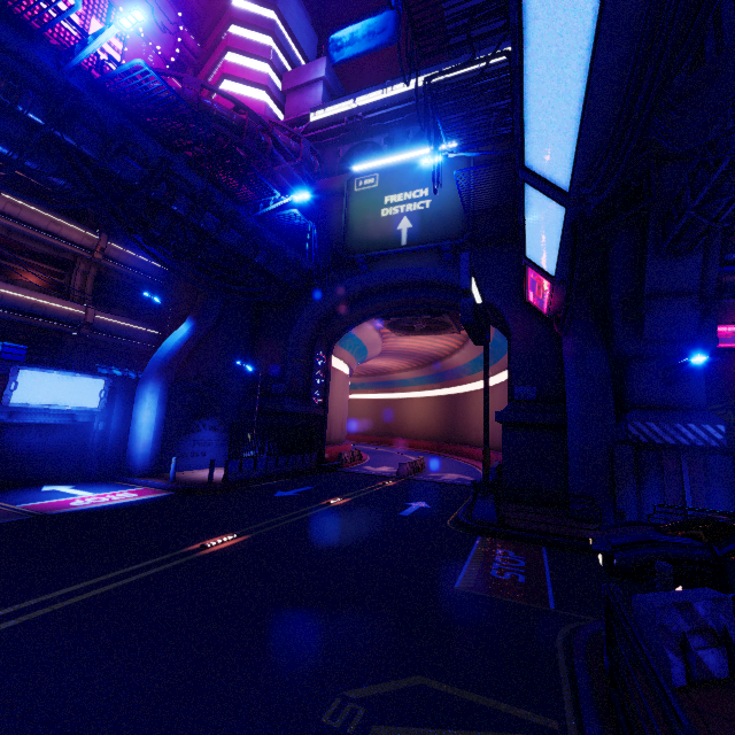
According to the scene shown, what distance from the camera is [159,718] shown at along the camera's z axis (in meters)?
3.88

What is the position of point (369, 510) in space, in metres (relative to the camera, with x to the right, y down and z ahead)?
(0.06, 5.38, 13.84)

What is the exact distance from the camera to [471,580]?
25.9 feet

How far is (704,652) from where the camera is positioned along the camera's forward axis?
4723mm

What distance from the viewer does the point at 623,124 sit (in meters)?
4.43

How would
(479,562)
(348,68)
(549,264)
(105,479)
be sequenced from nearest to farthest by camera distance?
(479,562) < (549,264) < (105,479) < (348,68)

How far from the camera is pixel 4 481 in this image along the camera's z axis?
14.8 meters

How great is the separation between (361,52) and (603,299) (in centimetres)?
3698

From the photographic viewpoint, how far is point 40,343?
20.6 metres

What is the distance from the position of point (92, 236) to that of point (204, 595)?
2361cm

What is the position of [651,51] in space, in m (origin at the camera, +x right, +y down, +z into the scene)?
(2.79, -3.10, 3.60)

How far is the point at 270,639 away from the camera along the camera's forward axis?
5395mm

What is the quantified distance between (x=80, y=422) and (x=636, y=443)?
2371 cm

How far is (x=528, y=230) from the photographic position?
1155 cm

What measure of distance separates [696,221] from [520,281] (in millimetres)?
7564

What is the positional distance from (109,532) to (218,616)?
230 inches

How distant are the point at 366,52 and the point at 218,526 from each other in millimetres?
44834

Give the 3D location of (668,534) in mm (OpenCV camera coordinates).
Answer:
(6300, 3492, 7680)

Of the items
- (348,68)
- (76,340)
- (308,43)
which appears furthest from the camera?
(348,68)

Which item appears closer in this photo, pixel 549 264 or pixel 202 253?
pixel 549 264

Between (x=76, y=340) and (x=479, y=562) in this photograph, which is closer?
(x=479, y=562)

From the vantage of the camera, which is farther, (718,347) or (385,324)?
(385,324)

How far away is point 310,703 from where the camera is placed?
13.8 feet
